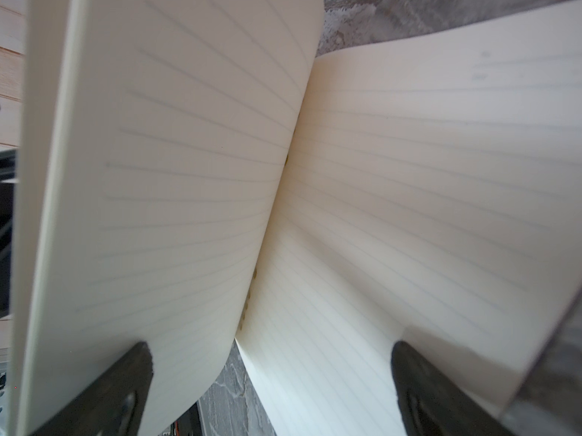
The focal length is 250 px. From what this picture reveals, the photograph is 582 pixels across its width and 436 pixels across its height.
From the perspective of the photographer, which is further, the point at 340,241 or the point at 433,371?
the point at 340,241

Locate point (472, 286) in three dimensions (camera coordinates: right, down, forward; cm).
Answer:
(5.9, 2.1, 8.5)

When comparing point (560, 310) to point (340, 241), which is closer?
point (560, 310)

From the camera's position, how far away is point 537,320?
0.240ft

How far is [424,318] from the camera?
0.096m

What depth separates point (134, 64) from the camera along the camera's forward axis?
0.057 metres

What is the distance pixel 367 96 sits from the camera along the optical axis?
0.123m

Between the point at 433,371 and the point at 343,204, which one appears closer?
the point at 433,371

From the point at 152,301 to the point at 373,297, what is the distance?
9.1 centimetres

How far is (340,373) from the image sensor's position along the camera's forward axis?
0.125 meters

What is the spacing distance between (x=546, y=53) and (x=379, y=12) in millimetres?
77

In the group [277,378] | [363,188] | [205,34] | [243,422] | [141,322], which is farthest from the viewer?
[243,422]

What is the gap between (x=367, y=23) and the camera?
0.426 ft

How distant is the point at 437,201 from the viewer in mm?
95

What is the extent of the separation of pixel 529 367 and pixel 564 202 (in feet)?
0.139

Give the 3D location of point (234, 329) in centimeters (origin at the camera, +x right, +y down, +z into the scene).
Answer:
(-4.0, 7.1, 16.9)

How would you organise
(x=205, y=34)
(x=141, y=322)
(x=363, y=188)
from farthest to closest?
1. (x=363, y=188)
2. (x=141, y=322)
3. (x=205, y=34)

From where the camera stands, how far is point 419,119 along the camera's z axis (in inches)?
4.01

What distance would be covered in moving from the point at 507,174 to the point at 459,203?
0.015m

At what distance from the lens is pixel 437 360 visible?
9.1cm

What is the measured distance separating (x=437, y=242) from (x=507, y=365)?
0.123 ft

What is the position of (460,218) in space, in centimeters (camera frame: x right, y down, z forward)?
(5.7, 0.0, 8.9)

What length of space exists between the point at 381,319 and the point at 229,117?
0.321ft
